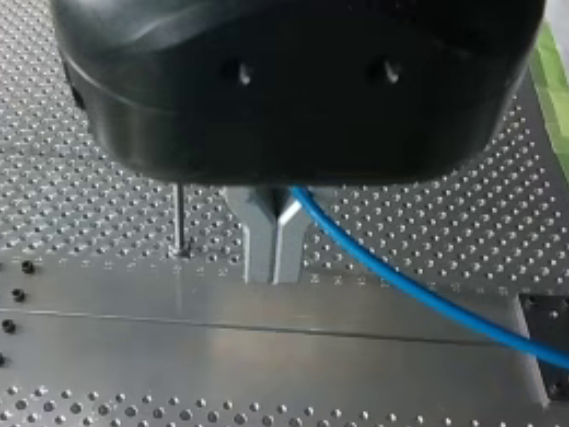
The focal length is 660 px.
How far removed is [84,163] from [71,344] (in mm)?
211

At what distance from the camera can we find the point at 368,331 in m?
0.547

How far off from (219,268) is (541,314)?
26.8 centimetres

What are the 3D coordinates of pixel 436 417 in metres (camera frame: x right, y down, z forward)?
(0.111, 0.150, 0.501)

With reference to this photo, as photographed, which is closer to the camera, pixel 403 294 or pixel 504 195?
pixel 403 294

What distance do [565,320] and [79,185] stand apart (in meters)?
0.444

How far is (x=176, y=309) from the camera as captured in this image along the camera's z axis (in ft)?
1.775

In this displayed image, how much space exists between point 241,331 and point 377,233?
16.8 cm

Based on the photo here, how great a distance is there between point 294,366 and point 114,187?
251mm

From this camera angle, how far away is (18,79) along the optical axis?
28.70 inches

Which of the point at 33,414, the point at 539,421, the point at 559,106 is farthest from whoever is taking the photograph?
the point at 559,106

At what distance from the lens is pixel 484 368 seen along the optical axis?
1.756ft

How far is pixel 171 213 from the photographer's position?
2.012 feet

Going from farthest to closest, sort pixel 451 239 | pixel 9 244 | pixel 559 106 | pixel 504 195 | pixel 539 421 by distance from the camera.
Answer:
1. pixel 559 106
2. pixel 504 195
3. pixel 451 239
4. pixel 9 244
5. pixel 539 421

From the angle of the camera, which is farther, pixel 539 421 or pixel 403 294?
pixel 403 294

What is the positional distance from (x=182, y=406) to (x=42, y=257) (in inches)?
7.42

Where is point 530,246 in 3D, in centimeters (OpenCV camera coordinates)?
(22.2, 3.0, 63.1)

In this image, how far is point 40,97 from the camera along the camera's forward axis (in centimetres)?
71.3

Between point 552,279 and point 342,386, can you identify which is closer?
point 342,386

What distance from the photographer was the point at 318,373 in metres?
0.515

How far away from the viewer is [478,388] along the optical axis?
52.2cm

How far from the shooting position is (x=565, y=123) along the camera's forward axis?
0.764m

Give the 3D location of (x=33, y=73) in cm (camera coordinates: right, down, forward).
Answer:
(-28.5, -16.0, 74.0)
